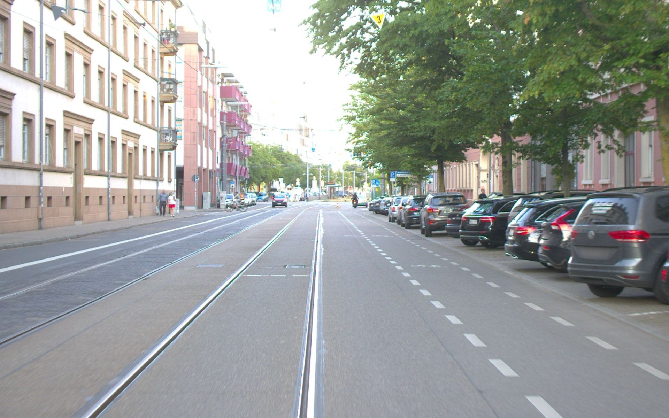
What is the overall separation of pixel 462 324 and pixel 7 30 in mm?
28958

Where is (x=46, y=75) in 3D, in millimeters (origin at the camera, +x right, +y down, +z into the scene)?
(-10539, -4729, 44025)

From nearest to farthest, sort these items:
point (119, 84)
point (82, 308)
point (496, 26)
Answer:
point (82, 308) < point (496, 26) < point (119, 84)

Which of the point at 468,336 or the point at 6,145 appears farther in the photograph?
the point at 6,145

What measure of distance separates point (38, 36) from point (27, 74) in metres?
2.99

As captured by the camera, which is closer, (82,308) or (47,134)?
(82,308)

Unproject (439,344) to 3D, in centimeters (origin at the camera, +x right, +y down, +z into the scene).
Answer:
(108, 139, 1197)

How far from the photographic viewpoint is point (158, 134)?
72.9 meters

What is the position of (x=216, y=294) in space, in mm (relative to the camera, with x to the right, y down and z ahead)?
(-1661, 1276, 17134)

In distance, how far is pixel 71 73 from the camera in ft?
160

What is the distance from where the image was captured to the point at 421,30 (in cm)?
3215

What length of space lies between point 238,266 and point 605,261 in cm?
835

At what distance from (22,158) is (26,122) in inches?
57.9

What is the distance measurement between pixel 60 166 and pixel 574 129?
81.3 feet

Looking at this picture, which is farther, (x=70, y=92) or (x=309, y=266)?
(x=70, y=92)

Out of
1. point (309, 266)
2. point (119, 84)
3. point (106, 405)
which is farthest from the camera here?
point (119, 84)

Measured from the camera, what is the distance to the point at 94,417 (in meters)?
7.81

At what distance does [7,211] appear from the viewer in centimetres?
3917

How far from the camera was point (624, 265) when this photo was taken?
16391 millimetres

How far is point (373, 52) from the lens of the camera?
37.8m

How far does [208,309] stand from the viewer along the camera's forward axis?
1490 cm

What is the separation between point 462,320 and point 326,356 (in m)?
3.87

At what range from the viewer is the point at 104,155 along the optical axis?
55.7 m
